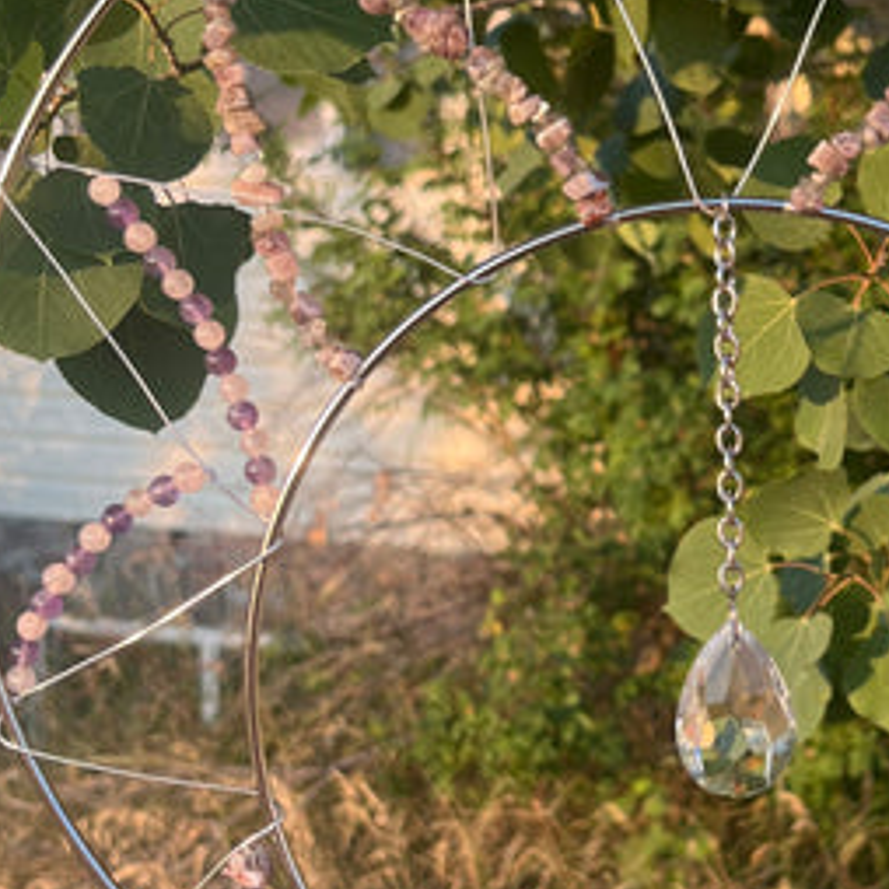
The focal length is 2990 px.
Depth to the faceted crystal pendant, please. Close to 23.0 inches.
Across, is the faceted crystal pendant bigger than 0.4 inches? Yes
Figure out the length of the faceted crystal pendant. Approximately 1.4 inches.
